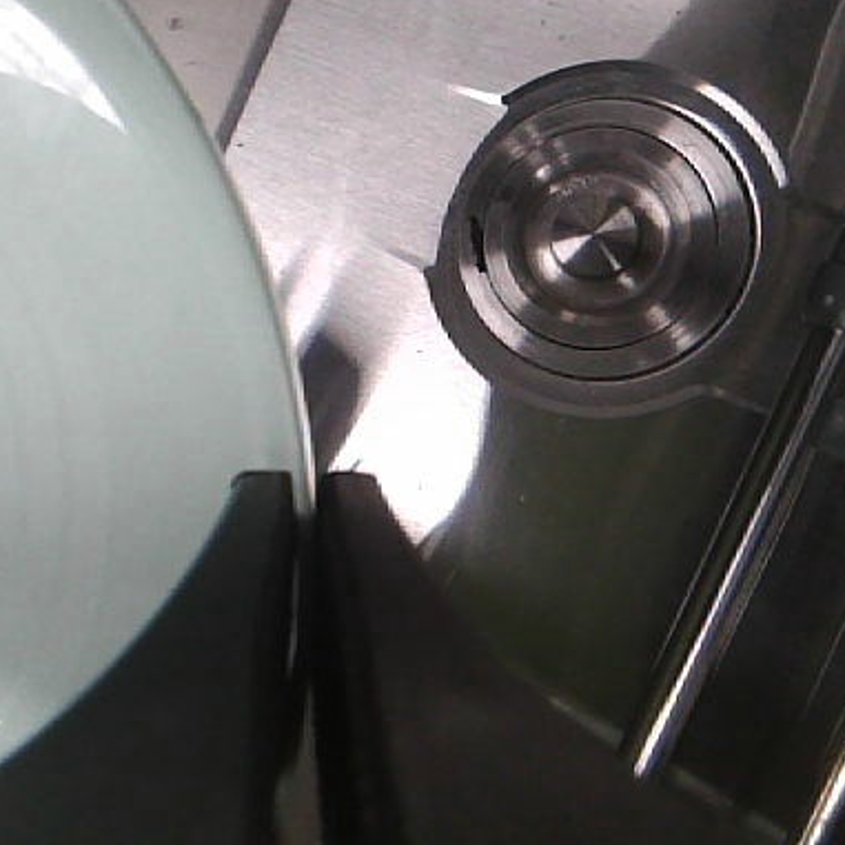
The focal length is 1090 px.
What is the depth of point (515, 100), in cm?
42.8
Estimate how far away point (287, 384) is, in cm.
13.0
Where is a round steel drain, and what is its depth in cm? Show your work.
Pixel: (599, 247)
Edge pixels: (532, 395), (673, 77)
Apparent span = sqrt((673 - 532)^2 + (395 - 77)^2) = 348 px
Actual span: about 12.8 cm
Depth = focal length * actual span / apparent span = 1090 * 12.8 / 348 = 40.1 cm
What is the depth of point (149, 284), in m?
0.149
